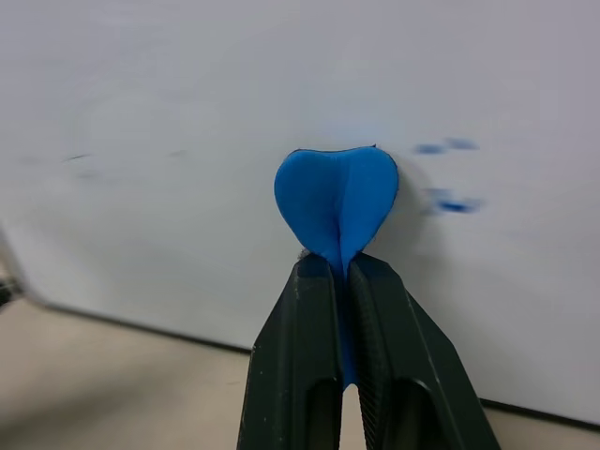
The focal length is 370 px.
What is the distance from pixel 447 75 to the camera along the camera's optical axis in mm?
87

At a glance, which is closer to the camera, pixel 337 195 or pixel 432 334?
pixel 432 334

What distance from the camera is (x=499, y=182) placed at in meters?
0.093

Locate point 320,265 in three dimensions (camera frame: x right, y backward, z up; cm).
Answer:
(0.6, -8.9, -1.0)

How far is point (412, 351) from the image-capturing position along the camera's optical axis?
6.3cm

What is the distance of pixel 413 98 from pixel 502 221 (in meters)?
0.040

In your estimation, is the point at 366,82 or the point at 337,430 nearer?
the point at 337,430

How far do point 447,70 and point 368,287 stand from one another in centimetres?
5.4

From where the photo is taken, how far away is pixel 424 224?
0.105 m

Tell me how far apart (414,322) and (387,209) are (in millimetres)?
32

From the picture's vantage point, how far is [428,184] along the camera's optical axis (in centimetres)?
10.1

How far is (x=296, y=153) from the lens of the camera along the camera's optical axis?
9.3 centimetres

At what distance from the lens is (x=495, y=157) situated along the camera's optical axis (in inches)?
3.58

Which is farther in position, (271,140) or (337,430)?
(271,140)

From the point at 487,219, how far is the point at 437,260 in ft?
0.058

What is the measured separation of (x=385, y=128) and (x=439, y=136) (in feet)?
0.045

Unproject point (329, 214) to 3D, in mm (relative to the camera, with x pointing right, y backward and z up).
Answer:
(9, -94, 3)

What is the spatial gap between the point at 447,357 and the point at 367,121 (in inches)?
2.46

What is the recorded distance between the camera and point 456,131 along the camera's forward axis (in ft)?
0.301

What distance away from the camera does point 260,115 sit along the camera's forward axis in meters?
0.106

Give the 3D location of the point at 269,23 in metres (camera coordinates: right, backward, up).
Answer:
(-0.007, -0.094, 0.051)
